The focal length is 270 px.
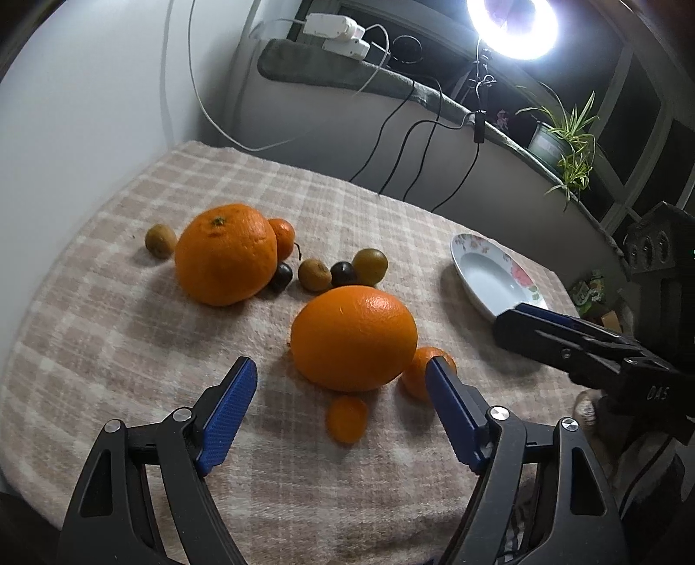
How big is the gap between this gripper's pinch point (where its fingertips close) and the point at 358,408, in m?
0.04

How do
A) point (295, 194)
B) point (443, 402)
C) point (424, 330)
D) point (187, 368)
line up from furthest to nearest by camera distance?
point (295, 194) → point (424, 330) → point (187, 368) → point (443, 402)

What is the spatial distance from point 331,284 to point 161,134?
317mm

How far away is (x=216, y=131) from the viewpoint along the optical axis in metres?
0.43

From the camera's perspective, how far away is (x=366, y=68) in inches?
14.23

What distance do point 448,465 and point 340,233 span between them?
0.24 m

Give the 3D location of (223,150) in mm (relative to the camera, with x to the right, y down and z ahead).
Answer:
(-179, -210, 336)

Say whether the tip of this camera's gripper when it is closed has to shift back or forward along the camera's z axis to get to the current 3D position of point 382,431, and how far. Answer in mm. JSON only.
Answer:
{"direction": "forward", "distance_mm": 23}

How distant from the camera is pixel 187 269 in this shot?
14.6 cm

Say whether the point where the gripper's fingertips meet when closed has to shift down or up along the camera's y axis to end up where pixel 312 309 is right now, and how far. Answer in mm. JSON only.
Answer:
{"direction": "up", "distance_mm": 24}

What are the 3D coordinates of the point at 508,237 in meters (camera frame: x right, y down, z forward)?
(0.443, -0.137, 0.610)

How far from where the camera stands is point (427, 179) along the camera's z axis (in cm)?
52.2

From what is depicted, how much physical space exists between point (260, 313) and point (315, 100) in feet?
1.42

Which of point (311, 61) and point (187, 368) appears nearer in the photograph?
point (187, 368)

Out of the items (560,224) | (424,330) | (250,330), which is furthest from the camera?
(560,224)

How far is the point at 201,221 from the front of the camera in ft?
0.50

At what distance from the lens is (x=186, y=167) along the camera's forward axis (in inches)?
11.01

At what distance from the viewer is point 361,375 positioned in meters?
0.14

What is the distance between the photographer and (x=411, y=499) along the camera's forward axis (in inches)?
4.88

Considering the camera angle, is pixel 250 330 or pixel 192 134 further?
pixel 192 134

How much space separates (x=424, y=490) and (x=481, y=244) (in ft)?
1.06

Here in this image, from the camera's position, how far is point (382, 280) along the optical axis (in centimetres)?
25.9

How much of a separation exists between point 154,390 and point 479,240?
15.79 inches

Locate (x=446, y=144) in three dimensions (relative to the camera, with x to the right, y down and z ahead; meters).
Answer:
(0.211, -0.296, 0.459)

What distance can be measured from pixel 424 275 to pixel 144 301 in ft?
0.89

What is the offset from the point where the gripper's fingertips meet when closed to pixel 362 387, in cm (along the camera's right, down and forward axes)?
(1.1, 2.1, 1.4)
